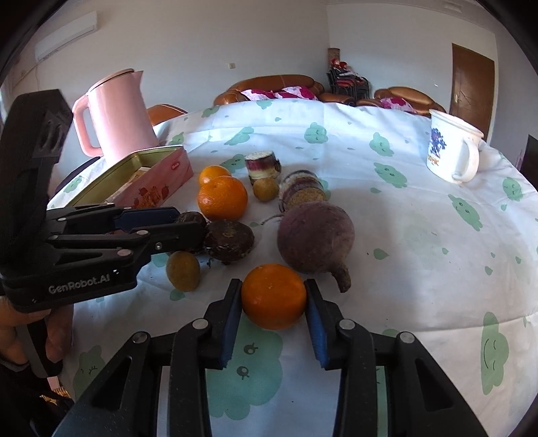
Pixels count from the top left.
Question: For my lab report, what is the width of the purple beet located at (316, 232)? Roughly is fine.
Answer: Around 45 mm

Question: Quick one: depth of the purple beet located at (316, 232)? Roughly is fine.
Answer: Around 114 mm

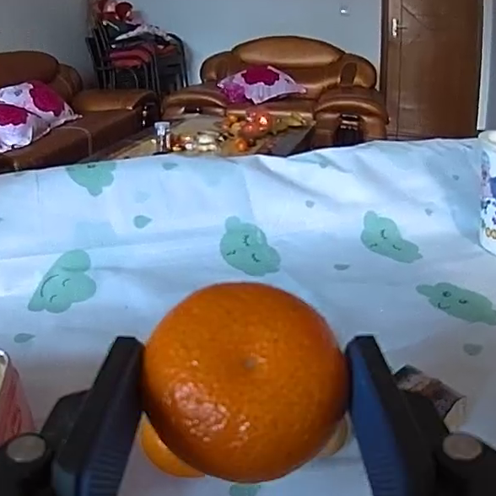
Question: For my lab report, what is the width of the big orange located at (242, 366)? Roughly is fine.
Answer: Around 43 mm

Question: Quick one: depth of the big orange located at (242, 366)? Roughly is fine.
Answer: Around 100 mm

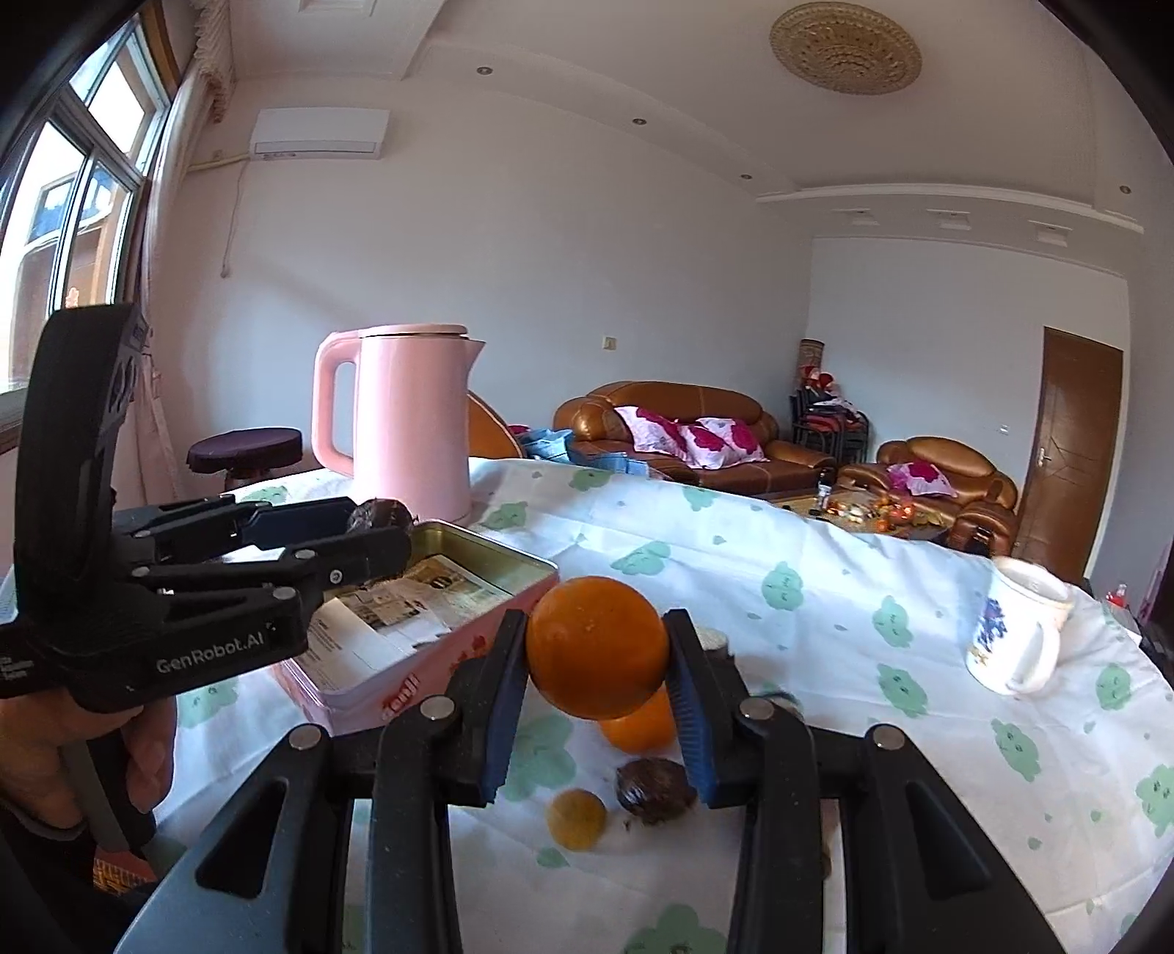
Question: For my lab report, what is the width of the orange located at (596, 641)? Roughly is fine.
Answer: Around 32 mm

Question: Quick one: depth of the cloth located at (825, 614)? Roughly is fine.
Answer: Around 374 mm

